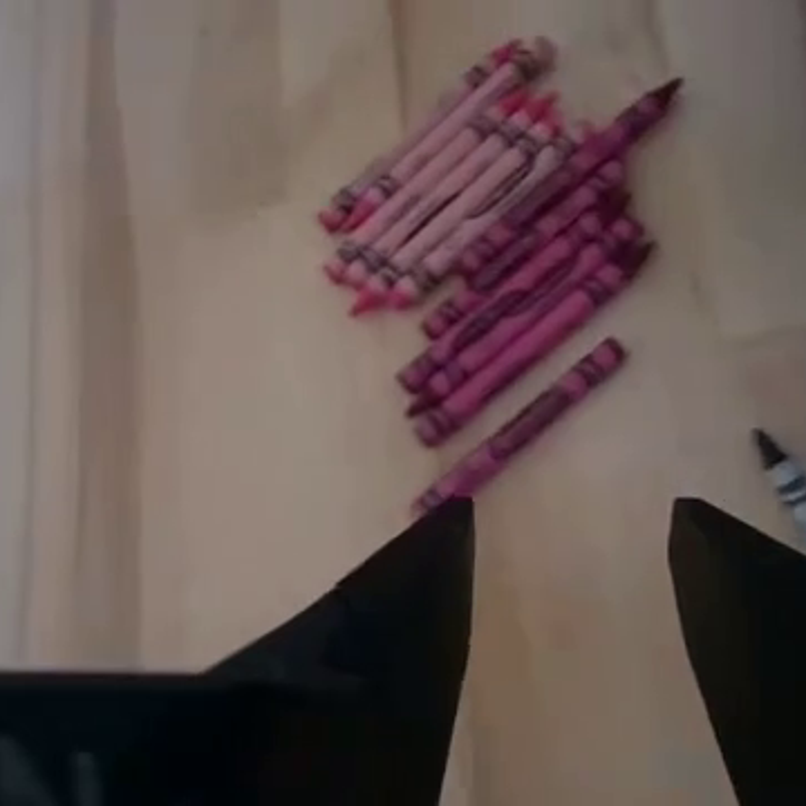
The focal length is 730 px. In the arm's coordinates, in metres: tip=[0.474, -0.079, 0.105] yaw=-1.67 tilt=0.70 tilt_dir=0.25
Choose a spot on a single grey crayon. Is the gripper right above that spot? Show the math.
Single grey crayon: at (804, 498)
Where the gripper would land: (650, 579)
Gap right in the image ≈ 0.042 m
Gap up in the image ≈ 0.020 m
Image right, in the arm's axes = (cos(yaw), sin(yaw)) = (cos(-1.67), sin(-1.67)) = (-0.099, -0.995)
Image up, in the arm's axes = (-sin(yaw), cos(yaw)) = (0.995, -0.099)
Move = gap right * image right + gap up * image up = 0.042 * (-0.099, -0.995) + 0.020 * (0.995, -0.099) = (0.016, -0.044) m
Target = tip + move = (0.474, -0.079) + (0.016, -0.044) = (0.490, -0.123) m
Length of the move = sqrt(0.016^2 + (-0.044)^2) = 0.047 m
Lined up (within 0.02 m)? 0.047 >= 0.02, so no
